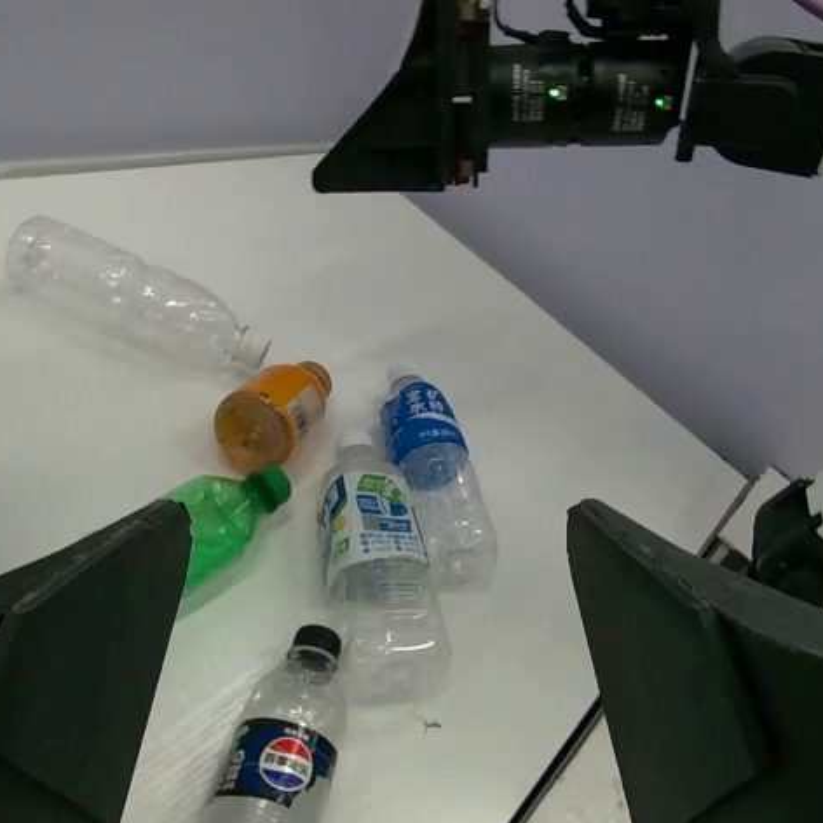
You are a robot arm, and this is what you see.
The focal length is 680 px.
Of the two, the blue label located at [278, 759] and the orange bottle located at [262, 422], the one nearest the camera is the blue label.
